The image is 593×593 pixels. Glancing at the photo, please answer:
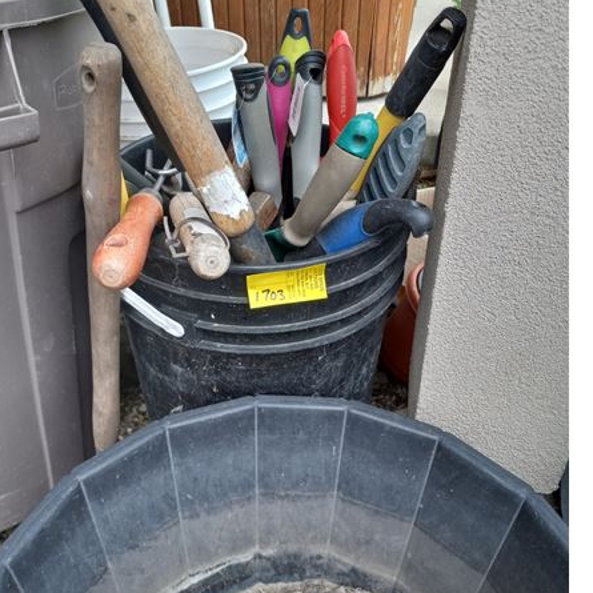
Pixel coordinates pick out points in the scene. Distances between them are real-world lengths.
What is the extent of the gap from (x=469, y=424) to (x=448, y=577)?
0.25 metres

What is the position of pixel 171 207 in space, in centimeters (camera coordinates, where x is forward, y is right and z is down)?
(82, -14, -10)

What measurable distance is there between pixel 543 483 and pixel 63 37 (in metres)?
0.91

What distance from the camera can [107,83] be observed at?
73cm

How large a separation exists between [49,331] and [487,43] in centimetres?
65

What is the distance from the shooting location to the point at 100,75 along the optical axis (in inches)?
28.4

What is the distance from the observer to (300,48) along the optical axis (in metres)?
1.06

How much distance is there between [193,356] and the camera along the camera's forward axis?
0.92m

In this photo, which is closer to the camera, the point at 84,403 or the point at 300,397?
the point at 300,397

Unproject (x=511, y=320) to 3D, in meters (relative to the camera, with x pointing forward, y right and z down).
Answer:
(0.98, 0.28, 0.03)

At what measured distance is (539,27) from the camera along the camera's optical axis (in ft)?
2.56

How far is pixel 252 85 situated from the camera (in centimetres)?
90

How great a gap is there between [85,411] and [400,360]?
0.58 m

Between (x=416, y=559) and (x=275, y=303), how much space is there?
37 cm

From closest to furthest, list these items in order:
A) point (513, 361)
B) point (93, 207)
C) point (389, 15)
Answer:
point (93, 207) < point (513, 361) < point (389, 15)

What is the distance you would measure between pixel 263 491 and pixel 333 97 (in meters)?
0.54

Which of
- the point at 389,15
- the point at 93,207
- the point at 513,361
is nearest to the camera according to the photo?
the point at 93,207

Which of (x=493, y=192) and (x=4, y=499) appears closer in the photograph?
(x=493, y=192)

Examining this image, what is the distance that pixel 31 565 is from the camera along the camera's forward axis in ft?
2.43

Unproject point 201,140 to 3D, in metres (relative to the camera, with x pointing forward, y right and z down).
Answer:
(0.77, -0.10, -0.16)

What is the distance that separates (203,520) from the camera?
3.00ft

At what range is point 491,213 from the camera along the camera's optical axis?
2.96 feet

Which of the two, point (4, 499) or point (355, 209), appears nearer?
point (355, 209)
